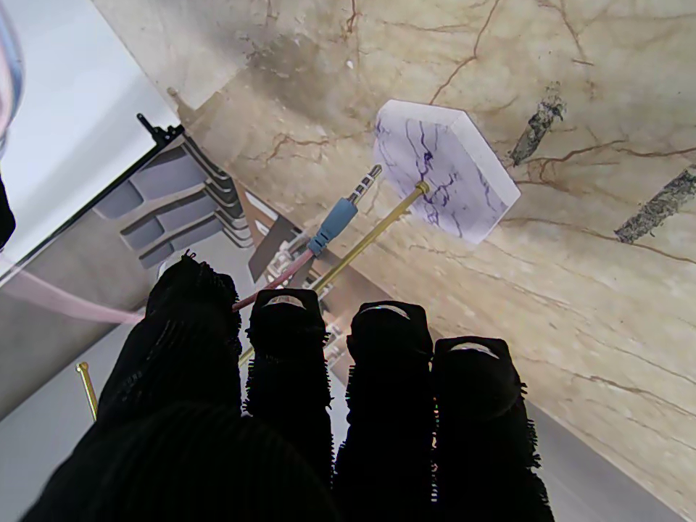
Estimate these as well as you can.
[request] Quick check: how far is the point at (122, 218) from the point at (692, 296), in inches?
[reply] 37.7
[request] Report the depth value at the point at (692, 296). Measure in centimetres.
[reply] 18.5
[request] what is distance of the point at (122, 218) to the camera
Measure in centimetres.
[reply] 86.2
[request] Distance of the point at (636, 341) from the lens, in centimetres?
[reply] 23.4
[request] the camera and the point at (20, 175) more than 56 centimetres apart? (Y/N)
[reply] Y
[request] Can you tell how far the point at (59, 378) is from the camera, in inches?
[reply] 26.2
